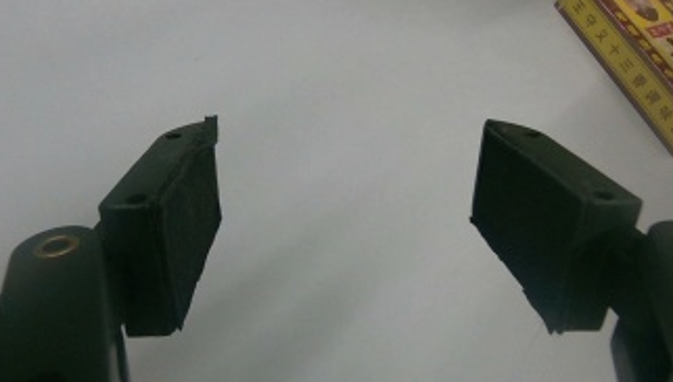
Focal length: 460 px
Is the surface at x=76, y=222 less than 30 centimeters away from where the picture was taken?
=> Yes
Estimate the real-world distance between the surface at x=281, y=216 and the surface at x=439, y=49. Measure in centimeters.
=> 13.6 centimeters
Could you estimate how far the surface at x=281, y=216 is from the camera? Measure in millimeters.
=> 180 millimeters
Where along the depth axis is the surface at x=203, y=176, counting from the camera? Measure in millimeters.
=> 87 millimeters
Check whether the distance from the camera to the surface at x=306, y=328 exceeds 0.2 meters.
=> No
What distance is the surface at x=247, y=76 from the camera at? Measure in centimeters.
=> 20.5 centimeters
